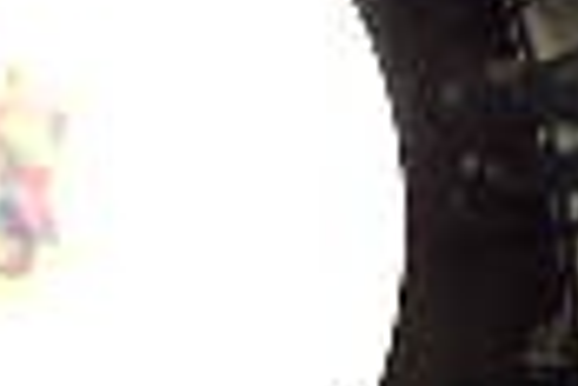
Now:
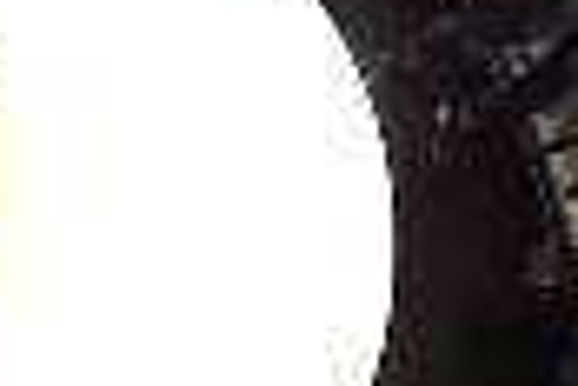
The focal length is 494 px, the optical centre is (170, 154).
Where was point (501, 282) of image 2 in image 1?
[500, 354]
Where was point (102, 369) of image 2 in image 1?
out of view
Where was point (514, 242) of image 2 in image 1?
[522, 315]
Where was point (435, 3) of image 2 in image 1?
[488, 45]
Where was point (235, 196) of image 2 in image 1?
[202, 242]
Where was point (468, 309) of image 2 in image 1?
[461, 379]
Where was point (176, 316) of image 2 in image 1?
[89, 384]
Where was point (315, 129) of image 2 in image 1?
[324, 172]
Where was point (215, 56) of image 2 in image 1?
[214, 58]
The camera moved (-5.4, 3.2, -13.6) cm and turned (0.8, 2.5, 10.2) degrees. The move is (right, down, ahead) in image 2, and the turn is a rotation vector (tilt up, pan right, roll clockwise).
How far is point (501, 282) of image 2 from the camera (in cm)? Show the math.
Match in image 1: (500, 354)
Lens distortion: too large to triangulate
Depth by eye ≈ 173.9 cm
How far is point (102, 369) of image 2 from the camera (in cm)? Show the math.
Match in image 1: out of view, so can't triangulate
Depth by eye ≈ 46.9 cm
